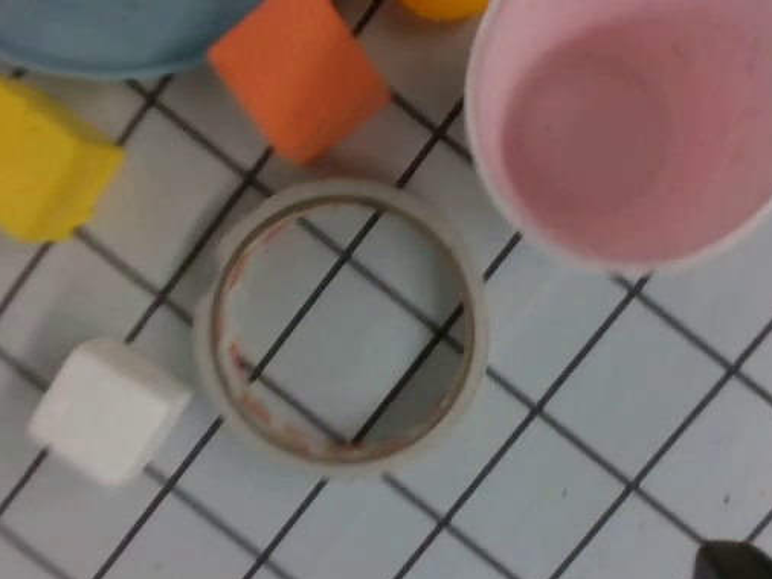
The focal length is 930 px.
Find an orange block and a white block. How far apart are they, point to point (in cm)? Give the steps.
Orange block: at (299, 69), depth ≈ 27.4 cm
White block: at (107, 412), depth ≈ 29.3 cm
Gap across the image ≈ 12.0 cm
Depth gap = 29.3 − 27.4 = 1.9 cm
Distance = √(gap across the image² + depth gap²) = √(12.0² + 1.9²) = 12.1 cm
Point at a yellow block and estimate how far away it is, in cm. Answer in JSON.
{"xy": [20, 151], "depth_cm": 28.1}
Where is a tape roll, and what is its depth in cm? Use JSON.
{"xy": [340, 328], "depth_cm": 31.1}
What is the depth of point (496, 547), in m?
0.31
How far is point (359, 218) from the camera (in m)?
0.31
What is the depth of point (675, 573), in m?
0.31
